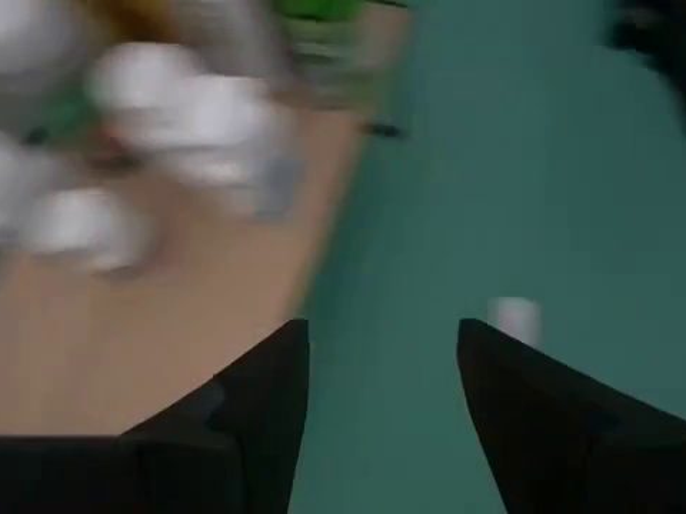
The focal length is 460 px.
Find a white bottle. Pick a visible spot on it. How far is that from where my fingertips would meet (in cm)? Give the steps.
Where the fingertips would meet: pixel (385, 342), depth ≈ 11.0 cm
White bottle: pixel (83, 227), depth ≈ 22.7 cm
Forward = object depth - fingertip depth = 22.7 - 11.0 = 11.7 cm
Right of the fingertips ≈ -13.8 cm
Down from the fingertips ≈ -3.6 cm
Total distance = sqrt(forward^2 + right^2 + down^2) = sqrt(11.7^2 + (-13.8)^2 + (-3.6)^2) = 18.4 cm
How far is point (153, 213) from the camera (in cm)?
29.7
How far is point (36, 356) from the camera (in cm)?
27.8
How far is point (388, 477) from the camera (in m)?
0.36
